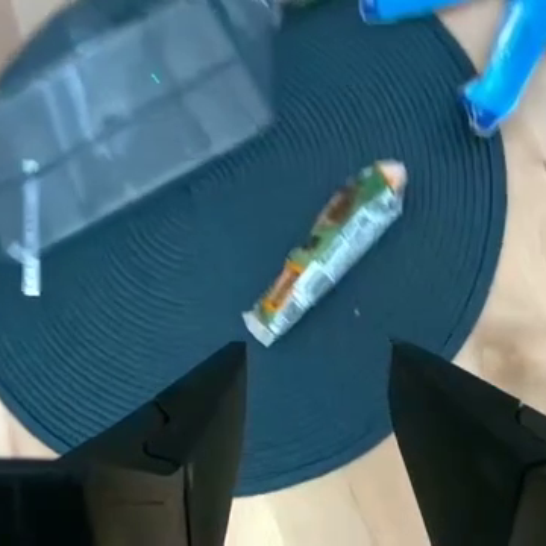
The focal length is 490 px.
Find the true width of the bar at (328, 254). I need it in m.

0.030 metres or so.

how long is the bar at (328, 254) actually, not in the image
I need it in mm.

Looks like 130 millimetres.

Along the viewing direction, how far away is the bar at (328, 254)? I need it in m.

I'd say 0.277 metres.

